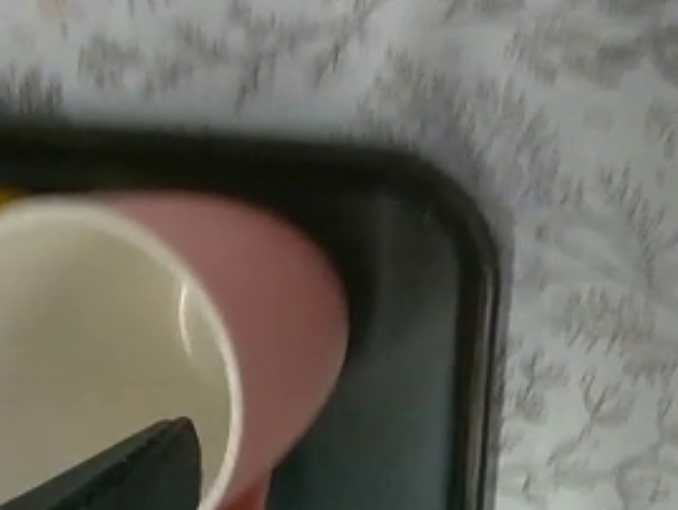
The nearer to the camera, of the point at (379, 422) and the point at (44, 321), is the point at (44, 321).
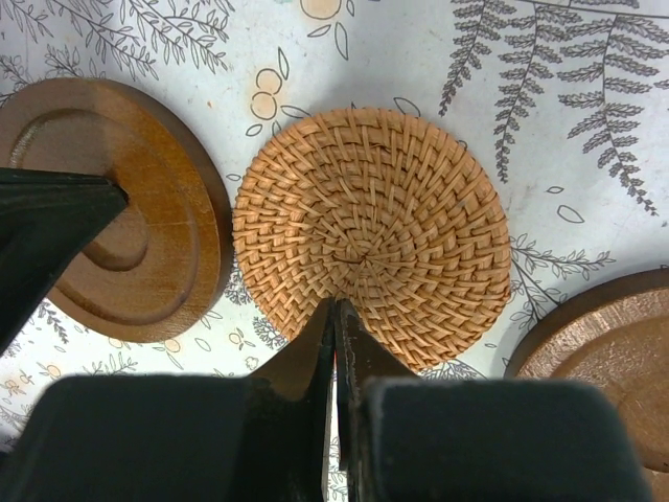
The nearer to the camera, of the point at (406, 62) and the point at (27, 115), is the point at (406, 62).
